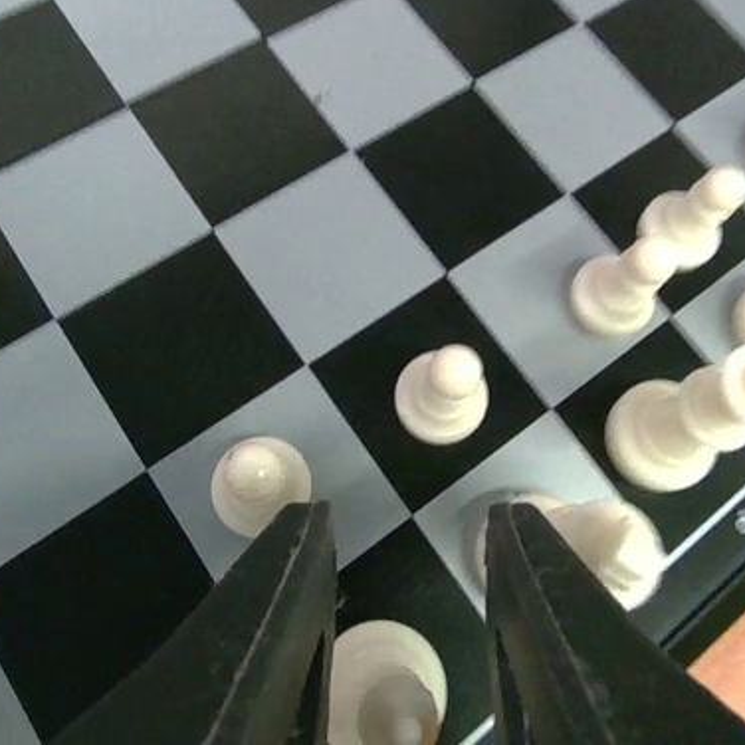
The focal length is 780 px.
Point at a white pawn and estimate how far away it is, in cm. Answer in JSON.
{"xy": [262, 476], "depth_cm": 10.8}
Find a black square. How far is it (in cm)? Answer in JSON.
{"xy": [78, 611], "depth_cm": 11.8}
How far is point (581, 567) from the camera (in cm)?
7.4
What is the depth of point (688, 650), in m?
0.127
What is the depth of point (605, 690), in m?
0.055
